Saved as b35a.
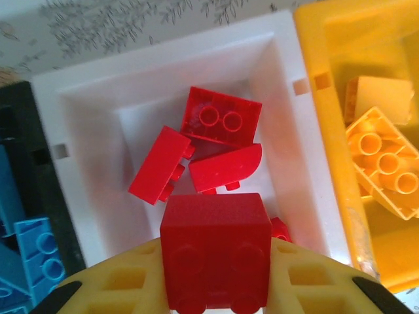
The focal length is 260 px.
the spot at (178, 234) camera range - 0.070 m
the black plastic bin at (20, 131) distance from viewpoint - 0.114 m
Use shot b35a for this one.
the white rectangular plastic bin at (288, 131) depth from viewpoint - 0.130 m
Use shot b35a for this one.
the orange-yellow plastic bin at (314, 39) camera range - 0.113 m
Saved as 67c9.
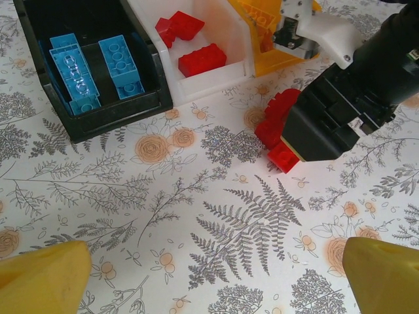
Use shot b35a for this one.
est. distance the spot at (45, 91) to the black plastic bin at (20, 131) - 0.022 m
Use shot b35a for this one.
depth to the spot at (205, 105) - 0.166 m
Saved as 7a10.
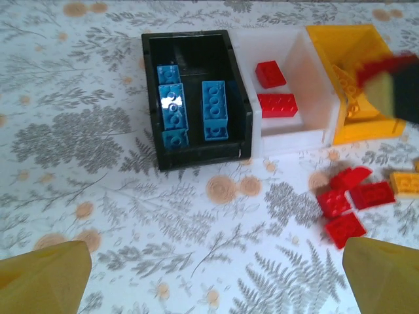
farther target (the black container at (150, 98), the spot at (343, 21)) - the spot at (343, 21)
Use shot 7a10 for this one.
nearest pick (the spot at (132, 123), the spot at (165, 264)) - the spot at (165, 264)
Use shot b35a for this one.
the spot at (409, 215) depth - 0.149 m
